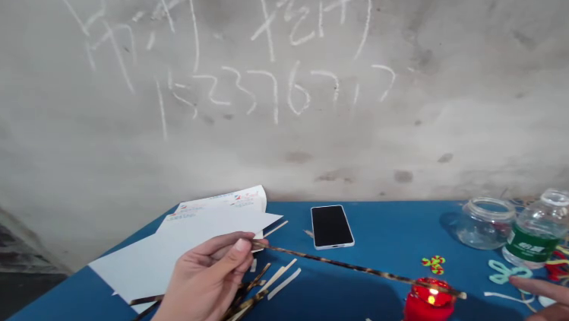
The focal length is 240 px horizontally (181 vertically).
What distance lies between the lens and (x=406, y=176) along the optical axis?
22.07 inches

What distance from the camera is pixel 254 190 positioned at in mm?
702

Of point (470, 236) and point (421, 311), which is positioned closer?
point (421, 311)

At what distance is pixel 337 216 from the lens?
0.53 metres

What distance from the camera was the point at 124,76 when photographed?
0.63 meters

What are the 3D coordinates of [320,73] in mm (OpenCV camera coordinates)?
(78, -236, 504)

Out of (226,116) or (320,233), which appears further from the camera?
(226,116)

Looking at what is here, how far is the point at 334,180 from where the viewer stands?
0.63 metres

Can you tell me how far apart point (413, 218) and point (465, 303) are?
225 millimetres

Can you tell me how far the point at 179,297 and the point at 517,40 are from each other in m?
0.70

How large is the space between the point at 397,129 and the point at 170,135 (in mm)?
559

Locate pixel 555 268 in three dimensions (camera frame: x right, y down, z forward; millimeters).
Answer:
(430, 230, 275)

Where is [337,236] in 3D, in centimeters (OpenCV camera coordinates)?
(10.5, 20.4, 45.8)

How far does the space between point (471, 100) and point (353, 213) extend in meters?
0.42

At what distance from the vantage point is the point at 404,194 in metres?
0.59

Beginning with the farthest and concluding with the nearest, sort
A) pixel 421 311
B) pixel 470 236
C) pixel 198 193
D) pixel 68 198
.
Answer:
1. pixel 68 198
2. pixel 198 193
3. pixel 470 236
4. pixel 421 311

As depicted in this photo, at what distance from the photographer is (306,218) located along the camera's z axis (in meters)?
0.55

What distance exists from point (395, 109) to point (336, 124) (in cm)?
13.9

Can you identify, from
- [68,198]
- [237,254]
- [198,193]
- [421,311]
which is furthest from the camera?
[68,198]

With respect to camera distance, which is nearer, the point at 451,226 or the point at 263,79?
the point at 451,226

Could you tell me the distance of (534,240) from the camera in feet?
0.88

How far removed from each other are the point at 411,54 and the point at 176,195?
0.77 m

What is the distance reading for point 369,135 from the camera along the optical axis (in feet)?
1.76
